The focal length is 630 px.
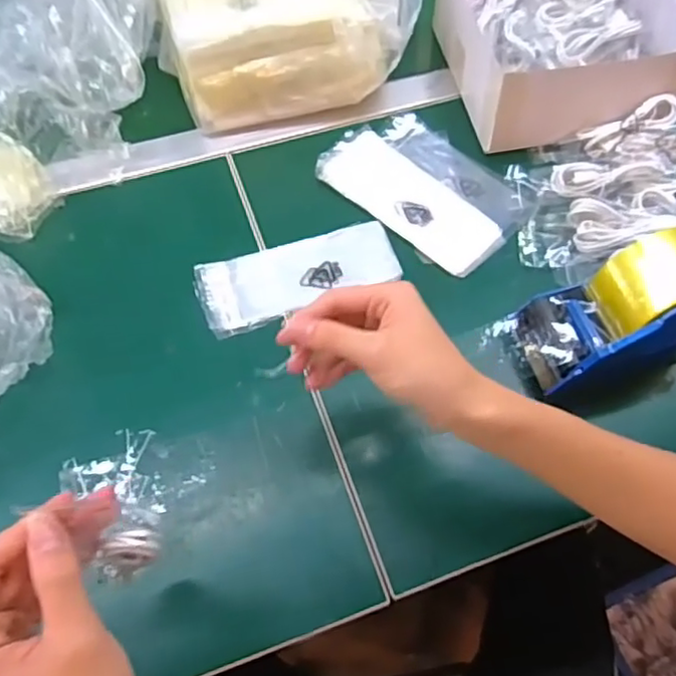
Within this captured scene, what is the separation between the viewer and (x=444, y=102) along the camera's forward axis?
681 mm

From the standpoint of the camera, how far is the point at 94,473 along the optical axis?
49.2 centimetres

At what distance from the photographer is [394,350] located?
38.1 centimetres

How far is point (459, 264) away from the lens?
57.1 centimetres

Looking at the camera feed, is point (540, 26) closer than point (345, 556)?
No

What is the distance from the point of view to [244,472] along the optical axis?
1.612 ft

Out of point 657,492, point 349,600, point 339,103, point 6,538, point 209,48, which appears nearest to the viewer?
point 6,538

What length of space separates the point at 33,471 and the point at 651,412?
51.2 cm

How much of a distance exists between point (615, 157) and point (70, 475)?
55.6 cm

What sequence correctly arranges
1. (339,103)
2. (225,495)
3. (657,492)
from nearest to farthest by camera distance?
1. (657,492)
2. (225,495)
3. (339,103)

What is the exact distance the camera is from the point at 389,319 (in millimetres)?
394

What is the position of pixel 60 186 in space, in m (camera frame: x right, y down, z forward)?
(-0.246, -0.134, 0.618)

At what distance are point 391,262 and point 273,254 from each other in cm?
10.6

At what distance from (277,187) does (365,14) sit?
0.170 metres

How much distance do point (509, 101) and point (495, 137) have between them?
3.7cm

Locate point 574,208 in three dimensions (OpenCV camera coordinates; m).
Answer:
(0.221, -0.117, 0.574)

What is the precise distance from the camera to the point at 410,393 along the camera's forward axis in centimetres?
38.0

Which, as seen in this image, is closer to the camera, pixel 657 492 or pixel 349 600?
pixel 657 492

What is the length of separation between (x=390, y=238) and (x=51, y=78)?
0.332 metres

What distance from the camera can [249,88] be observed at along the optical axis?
2.052 feet

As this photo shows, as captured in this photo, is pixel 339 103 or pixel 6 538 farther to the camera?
pixel 339 103

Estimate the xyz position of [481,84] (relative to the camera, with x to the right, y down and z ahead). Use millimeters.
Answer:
(141, -239, 614)

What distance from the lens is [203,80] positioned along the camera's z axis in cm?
61.3
